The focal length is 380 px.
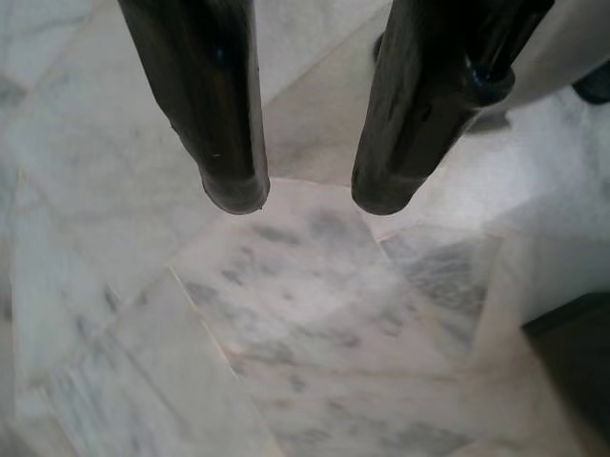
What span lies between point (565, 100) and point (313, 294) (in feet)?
1.610

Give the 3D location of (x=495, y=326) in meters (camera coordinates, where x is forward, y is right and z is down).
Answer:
(0.594, 0.299, 0.158)

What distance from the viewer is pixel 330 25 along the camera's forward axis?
0.584m

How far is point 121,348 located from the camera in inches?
26.09

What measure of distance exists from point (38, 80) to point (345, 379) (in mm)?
729

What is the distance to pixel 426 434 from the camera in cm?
61.3

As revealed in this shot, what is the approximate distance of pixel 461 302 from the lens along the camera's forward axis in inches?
23.45

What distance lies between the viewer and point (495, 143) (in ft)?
1.889

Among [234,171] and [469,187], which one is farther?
[469,187]

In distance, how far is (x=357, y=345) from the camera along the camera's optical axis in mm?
614

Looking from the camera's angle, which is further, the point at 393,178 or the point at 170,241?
the point at 170,241

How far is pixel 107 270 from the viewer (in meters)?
0.653

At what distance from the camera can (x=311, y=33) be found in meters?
0.587

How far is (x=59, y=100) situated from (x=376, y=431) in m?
0.777

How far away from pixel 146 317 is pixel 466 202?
0.567 m

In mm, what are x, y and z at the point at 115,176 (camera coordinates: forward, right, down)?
(640, -326, -86)

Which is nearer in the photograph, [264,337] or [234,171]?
[234,171]

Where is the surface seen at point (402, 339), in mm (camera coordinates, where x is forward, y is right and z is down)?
(607, 155, 182)

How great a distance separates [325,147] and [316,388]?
39.8 centimetres

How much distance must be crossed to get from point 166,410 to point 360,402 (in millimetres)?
341

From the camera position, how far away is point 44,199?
0.657 meters
